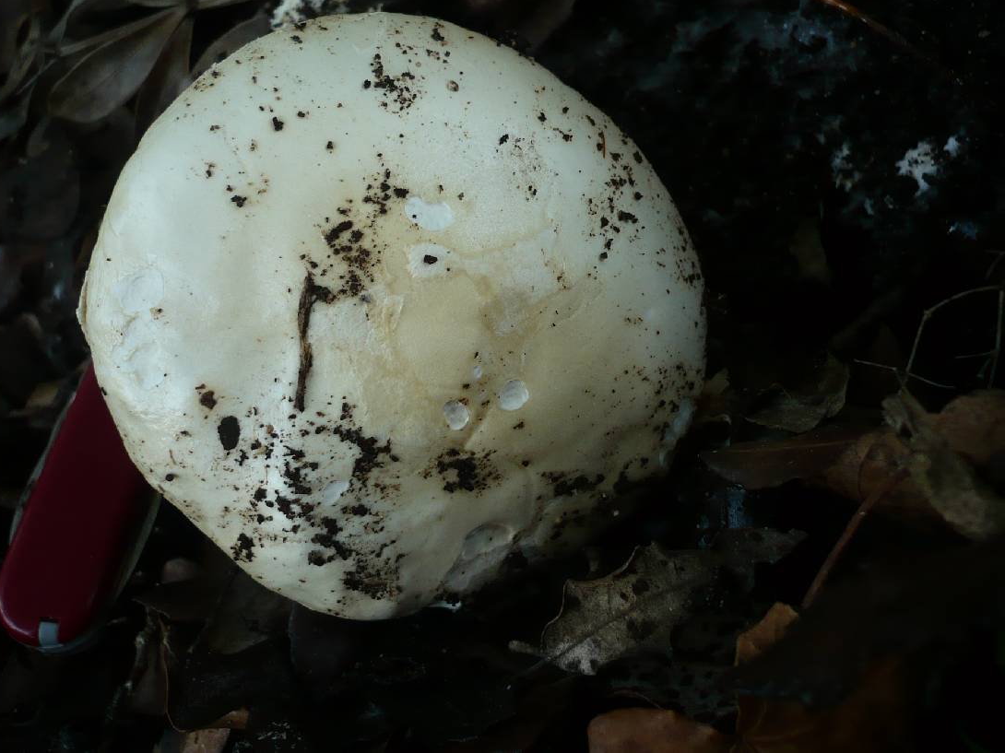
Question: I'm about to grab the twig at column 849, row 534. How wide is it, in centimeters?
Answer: 0.2 centimeters

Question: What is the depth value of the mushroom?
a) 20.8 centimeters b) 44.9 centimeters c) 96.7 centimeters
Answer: a) 20.8 centimeters

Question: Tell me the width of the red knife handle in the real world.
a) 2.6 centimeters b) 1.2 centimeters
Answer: a) 2.6 centimeters

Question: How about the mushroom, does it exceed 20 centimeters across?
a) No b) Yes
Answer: a) No

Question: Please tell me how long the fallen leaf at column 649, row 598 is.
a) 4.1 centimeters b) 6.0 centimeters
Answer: b) 6.0 centimeters

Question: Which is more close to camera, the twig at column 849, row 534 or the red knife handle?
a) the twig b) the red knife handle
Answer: a) the twig

